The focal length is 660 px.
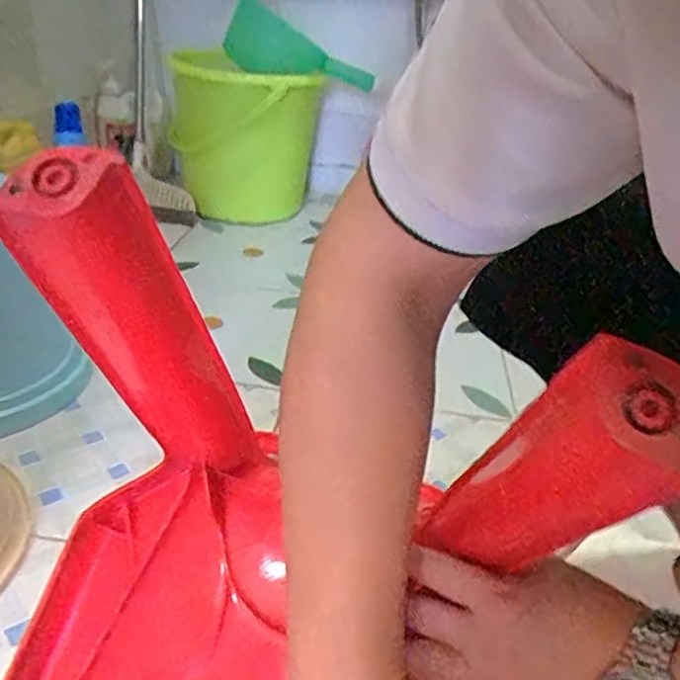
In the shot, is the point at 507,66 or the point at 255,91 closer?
the point at 507,66

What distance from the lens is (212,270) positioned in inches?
48.44

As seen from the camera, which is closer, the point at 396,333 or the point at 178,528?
the point at 396,333

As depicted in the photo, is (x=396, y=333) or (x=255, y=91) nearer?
(x=396, y=333)

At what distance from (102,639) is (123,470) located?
1.065 feet

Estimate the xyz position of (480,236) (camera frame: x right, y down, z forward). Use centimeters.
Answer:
(5.9, -4.3, 27.6)

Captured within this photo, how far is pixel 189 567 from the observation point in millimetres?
414

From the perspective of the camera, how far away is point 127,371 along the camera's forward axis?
0.334 meters

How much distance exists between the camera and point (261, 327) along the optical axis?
51.04 inches

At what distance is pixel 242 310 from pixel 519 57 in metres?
1.051

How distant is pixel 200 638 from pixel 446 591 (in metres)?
0.158

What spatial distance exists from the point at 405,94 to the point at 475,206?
0.196ft

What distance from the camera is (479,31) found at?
24.3 cm

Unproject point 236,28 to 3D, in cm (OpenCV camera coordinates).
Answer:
(-17.5, -52.7, 111.7)

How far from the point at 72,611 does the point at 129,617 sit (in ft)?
0.121

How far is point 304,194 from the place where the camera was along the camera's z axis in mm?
1514

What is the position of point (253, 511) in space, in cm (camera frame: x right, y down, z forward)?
(-5.5, 11.0, 42.4)

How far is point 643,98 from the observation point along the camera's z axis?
22.4cm

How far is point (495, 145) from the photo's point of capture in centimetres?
25.7

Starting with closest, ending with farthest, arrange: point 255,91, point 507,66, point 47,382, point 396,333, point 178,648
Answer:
1. point 507,66
2. point 396,333
3. point 178,648
4. point 47,382
5. point 255,91

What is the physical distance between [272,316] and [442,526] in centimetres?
97.5

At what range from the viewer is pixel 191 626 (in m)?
0.411

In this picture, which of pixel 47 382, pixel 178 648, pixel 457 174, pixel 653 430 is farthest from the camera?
pixel 47 382
